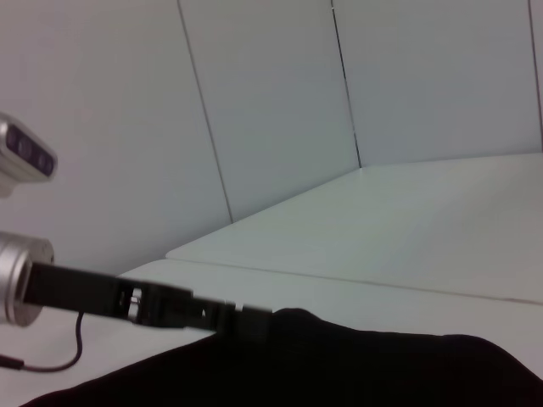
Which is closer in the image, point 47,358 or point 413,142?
point 47,358

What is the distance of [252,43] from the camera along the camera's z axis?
969 millimetres

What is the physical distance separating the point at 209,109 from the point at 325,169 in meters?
0.318

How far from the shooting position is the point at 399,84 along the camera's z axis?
3.520ft

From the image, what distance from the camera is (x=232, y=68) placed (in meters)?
0.941

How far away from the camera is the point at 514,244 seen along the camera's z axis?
54.1cm

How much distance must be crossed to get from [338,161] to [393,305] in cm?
70.9

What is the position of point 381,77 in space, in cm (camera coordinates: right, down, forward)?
(22.2, -27.0, 109.4)

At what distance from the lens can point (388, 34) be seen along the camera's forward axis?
1053mm

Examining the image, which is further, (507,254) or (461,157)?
(461,157)

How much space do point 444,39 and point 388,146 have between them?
9.81 inches

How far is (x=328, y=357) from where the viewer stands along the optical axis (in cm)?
36.9

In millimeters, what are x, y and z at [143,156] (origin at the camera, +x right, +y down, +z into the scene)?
(-214, -78, 831)

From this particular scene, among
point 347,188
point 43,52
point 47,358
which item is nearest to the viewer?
point 47,358

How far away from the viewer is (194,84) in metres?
0.889

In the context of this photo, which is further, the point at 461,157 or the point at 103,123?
the point at 461,157

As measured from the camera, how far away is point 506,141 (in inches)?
38.17

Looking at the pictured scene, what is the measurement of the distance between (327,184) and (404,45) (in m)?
0.319

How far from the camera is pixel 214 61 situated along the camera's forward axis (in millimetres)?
913

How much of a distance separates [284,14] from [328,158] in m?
0.308

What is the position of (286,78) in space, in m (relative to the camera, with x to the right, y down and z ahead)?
(0.020, -0.253, 1.030)

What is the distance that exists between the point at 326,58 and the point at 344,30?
0.074 meters

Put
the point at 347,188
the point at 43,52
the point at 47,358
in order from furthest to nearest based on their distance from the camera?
the point at 347,188 → the point at 43,52 → the point at 47,358
